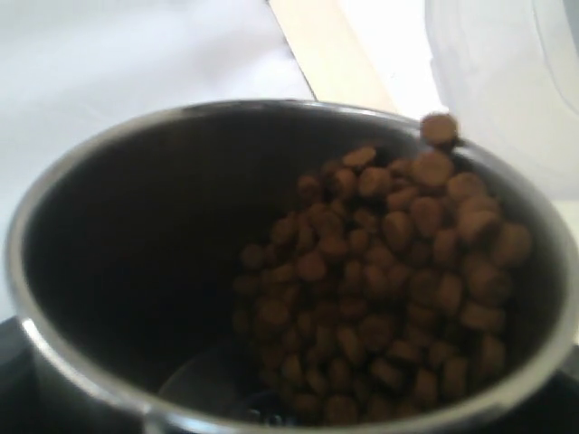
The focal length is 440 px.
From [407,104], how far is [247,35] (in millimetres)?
234

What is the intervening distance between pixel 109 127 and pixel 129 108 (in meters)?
0.029

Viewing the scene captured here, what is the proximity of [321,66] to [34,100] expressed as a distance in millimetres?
293

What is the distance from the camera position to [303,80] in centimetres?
54.0

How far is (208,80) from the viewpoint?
0.500 metres

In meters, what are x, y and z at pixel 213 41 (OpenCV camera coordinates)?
(-0.086, -0.179, 0.515)

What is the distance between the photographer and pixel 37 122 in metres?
0.426

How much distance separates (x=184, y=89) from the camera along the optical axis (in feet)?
1.597

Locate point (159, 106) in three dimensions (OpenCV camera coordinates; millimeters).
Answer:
(-135, -95, 472)

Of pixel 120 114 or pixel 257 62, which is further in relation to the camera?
pixel 257 62

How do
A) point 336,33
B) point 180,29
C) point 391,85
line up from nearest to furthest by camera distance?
1. point 391,85
2. point 336,33
3. point 180,29

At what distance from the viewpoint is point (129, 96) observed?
0.464 m

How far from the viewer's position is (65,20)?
456 mm

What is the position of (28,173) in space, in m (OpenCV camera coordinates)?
(-0.239, -0.022, 0.415)

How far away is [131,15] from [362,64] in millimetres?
256

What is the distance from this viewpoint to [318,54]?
0.496 meters

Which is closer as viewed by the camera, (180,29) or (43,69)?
(43,69)

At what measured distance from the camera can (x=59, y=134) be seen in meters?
0.432

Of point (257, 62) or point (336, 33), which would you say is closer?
point (336, 33)

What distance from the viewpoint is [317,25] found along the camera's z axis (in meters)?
0.476

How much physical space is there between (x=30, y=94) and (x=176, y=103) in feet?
0.447

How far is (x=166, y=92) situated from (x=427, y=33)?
27.2 cm

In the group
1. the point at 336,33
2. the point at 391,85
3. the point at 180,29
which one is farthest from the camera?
the point at 180,29
